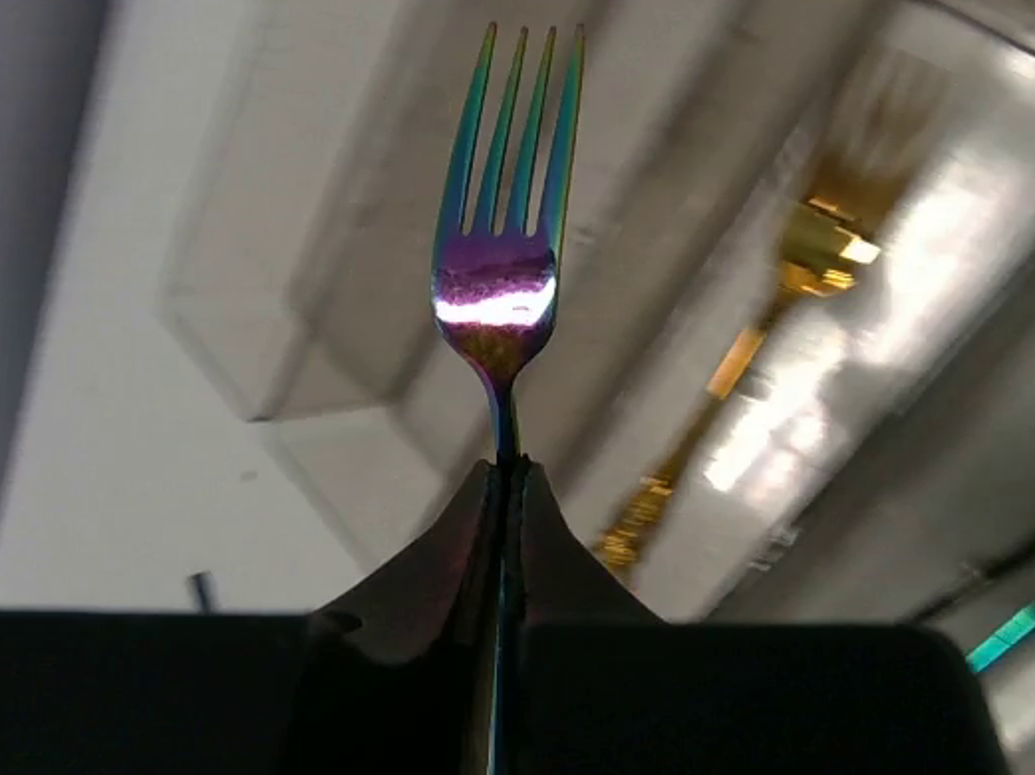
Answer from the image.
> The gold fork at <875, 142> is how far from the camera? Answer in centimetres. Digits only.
20.9
